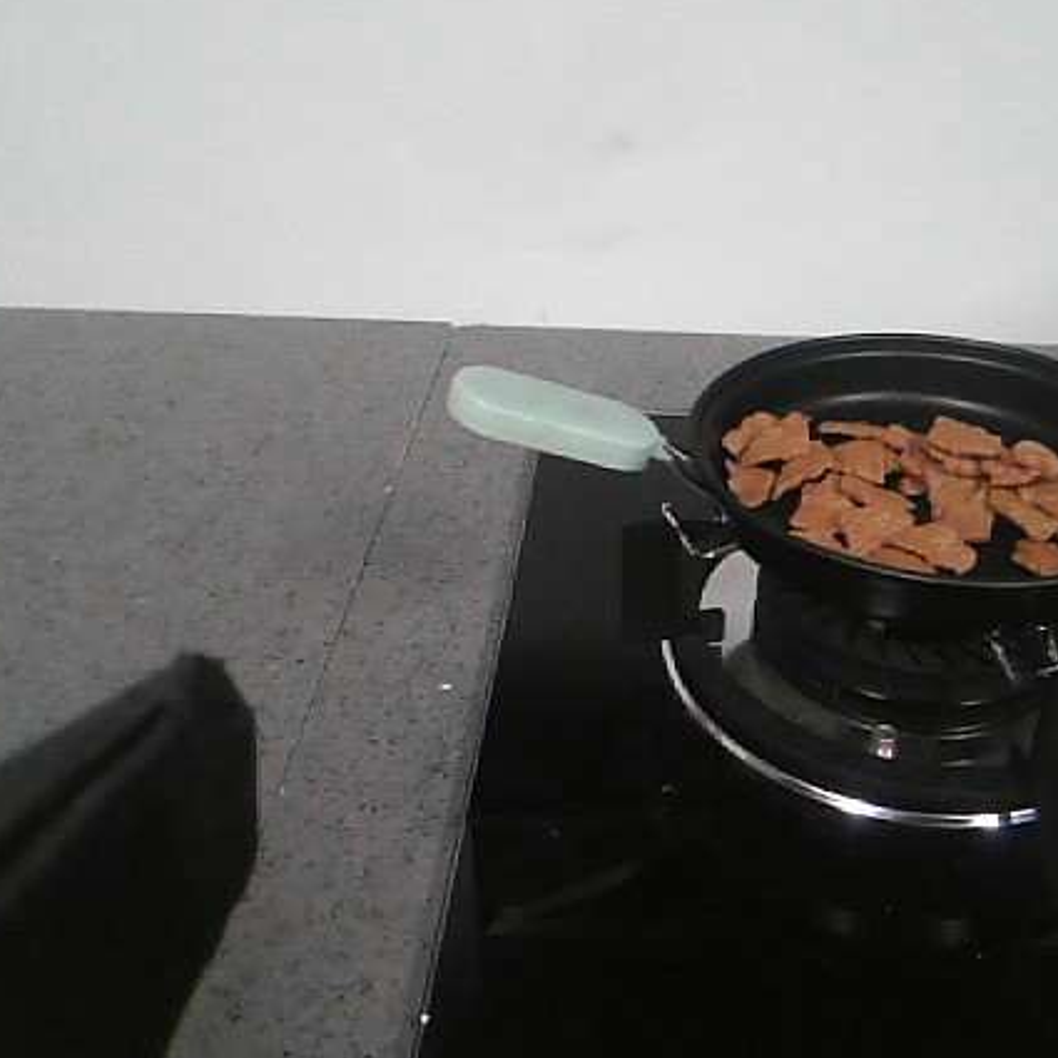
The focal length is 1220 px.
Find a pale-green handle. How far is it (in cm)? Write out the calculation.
Position in the image: (553, 419)
Edge pixels: (448, 391), (664, 448)
Apparent span = √((664 - 448)² + (448 - 391)²) = 223 px
Actual span ≈ 6.7 cm
Distance from the camera = focal length · actual span / apparent span = 1220 · 6.7 / 223 = 36.7 cm
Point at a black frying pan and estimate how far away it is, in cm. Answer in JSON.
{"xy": [957, 466], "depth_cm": 40.9}
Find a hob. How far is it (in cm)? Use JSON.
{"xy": [608, 865], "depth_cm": 35.9}
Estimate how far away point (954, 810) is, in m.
0.371
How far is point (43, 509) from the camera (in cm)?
50.9
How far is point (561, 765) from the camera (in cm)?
39.1
